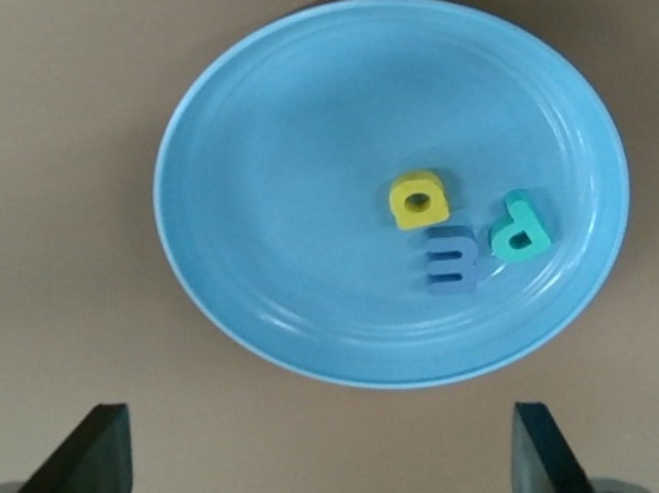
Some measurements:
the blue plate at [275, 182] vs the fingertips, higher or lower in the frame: higher
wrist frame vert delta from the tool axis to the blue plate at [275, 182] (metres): up 0.047
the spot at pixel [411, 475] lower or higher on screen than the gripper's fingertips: lower
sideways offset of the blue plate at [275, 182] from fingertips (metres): left 0.030
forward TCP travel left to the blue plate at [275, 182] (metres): 0.127
